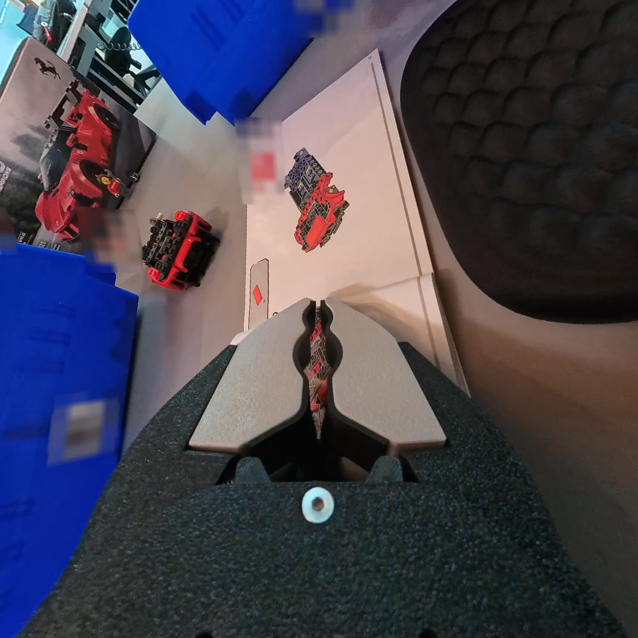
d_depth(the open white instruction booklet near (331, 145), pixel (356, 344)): 3.7 inches
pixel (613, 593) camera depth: 3.0 inches
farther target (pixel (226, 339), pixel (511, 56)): pixel (226, 339)
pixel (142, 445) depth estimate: 2.5 inches
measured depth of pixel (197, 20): 7.8 inches
